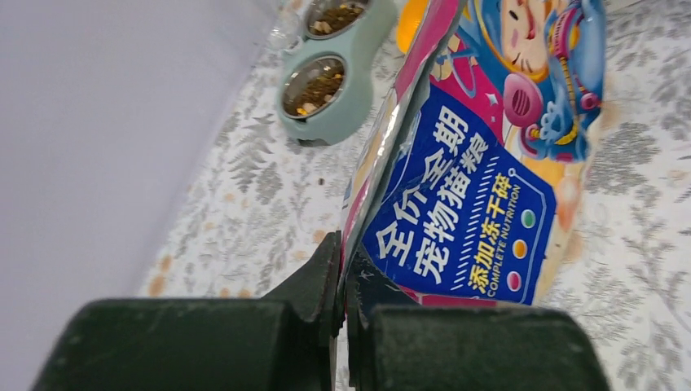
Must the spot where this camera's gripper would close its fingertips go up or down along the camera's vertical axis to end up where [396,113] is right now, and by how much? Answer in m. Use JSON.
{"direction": "up", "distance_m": 0.049}

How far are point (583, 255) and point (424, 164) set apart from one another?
0.251 m

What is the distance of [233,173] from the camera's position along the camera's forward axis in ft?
2.001

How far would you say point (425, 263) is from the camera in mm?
173

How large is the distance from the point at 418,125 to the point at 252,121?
0.534 meters

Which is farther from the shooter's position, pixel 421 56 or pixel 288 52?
pixel 288 52

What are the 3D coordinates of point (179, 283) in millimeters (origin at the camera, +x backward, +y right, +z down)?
(-565, -272, 138)

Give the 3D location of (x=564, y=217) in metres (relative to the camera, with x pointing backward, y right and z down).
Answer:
(-0.238, 0.149, 0.013)

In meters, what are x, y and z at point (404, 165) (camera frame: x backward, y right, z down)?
(-0.161, 0.026, -0.015)

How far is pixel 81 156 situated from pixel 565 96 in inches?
24.23

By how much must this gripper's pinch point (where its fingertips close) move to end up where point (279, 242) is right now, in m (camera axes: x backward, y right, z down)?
(-0.353, -0.095, 0.043)

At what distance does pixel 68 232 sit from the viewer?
522 mm

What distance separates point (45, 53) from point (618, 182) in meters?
0.706

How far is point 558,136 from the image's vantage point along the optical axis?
23.0 centimetres

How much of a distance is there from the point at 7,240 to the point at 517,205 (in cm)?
62.0

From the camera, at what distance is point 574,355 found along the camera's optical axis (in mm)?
31

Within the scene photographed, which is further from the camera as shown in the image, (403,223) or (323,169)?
(323,169)

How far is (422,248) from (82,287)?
1.982ft

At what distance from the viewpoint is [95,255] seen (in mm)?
557

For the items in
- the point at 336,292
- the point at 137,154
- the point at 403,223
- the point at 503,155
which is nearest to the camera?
the point at 336,292

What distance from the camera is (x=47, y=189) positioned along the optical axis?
493mm

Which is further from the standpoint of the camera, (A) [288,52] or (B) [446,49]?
(A) [288,52]

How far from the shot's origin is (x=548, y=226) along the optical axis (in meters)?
0.229

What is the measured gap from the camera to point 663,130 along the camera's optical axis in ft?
1.093

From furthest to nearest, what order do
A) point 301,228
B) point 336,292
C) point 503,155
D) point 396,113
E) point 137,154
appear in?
point 137,154 > point 301,228 > point 503,155 > point 396,113 > point 336,292

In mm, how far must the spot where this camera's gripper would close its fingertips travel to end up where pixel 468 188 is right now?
82

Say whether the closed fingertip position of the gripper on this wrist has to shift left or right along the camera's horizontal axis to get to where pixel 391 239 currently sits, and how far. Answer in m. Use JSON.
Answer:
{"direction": "right", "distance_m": 0.023}
